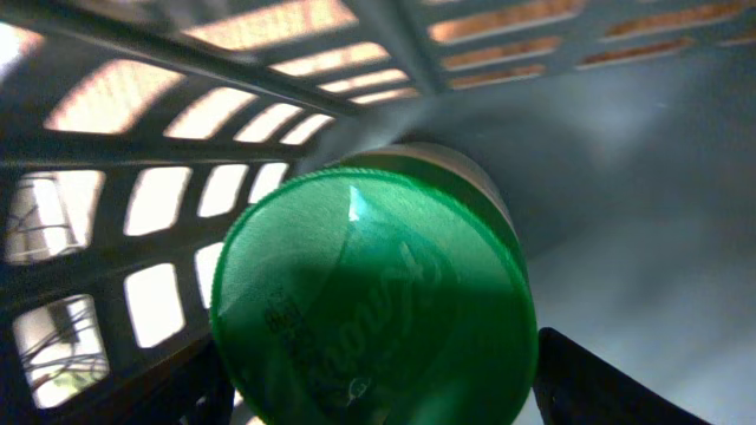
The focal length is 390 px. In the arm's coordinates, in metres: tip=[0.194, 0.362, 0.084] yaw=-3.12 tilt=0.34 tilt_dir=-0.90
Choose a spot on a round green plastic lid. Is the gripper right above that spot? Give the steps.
Round green plastic lid: at (373, 316)
Going straight down, the gripper lands at: (376, 348)
Offset right in the picture ~ 0.003 m
Offset up in the picture ~ 0.016 m
Picture right, in the arm's axes = (cos(yaw), sin(yaw)) = (cos(-3.12), sin(-3.12)) = (-1.000, -0.022)
Picture up, in the arm's axes = (-sin(yaw), cos(yaw)) = (0.022, -1.000)
Move = offset right * picture right + offset up * picture up = 0.003 * (-1.000, -0.022) + 0.016 * (0.022, -1.000) = (-0.003, -0.016) m
Target = tip + move = (0.194, 0.362) + (-0.003, -0.016) = (0.191, 0.346) m
Length of the move = sqrt((-0.003)**2 + (-0.016)**2) = 0.016 m
Lined up (within 0.02 m)? 0.016 < 0.02, so yes
